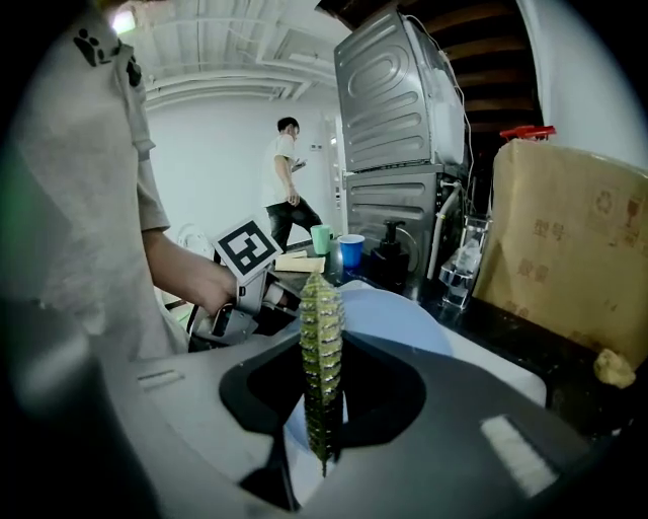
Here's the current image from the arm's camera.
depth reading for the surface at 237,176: 169 cm
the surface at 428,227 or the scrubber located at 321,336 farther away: The surface at 428,227
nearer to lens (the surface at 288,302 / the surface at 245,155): The surface at 288,302
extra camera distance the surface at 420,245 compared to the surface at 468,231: 38 cm
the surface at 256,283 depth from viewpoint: 16 cm
